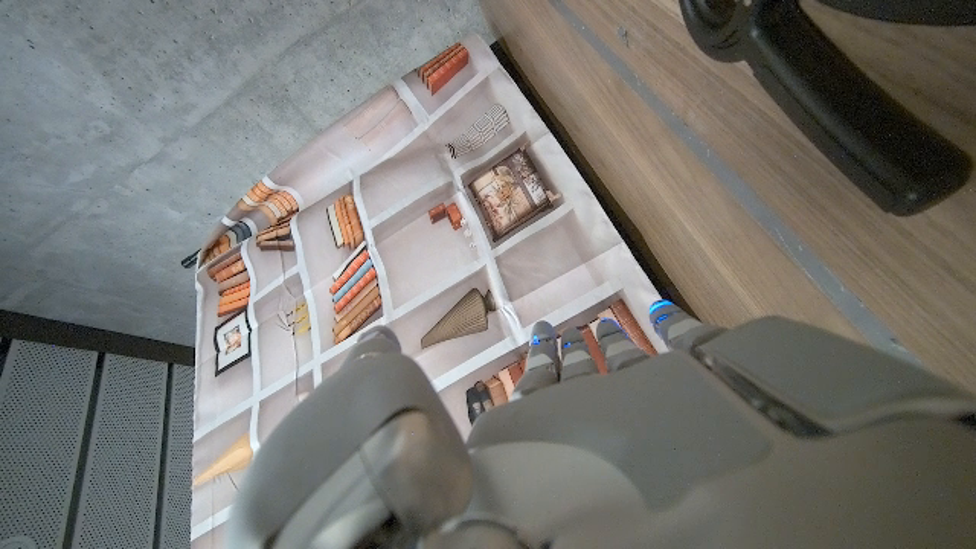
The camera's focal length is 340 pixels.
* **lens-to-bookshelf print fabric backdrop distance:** 62cm
